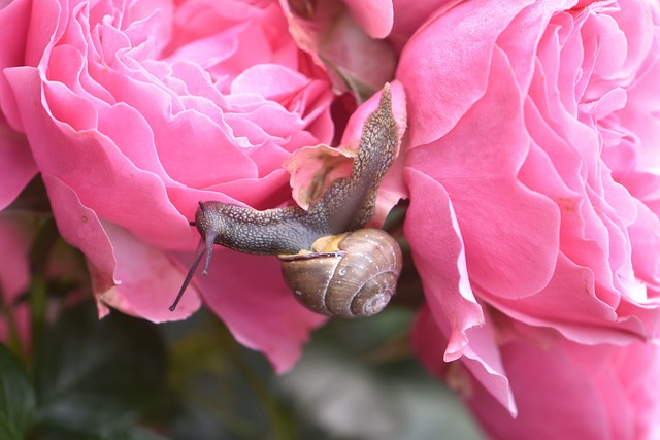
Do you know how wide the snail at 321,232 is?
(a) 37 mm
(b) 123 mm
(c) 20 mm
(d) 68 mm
c
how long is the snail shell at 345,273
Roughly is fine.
20 mm
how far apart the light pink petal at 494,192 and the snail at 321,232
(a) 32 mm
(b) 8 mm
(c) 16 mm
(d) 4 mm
a
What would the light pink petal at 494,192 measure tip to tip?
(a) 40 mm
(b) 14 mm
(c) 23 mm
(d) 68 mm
a
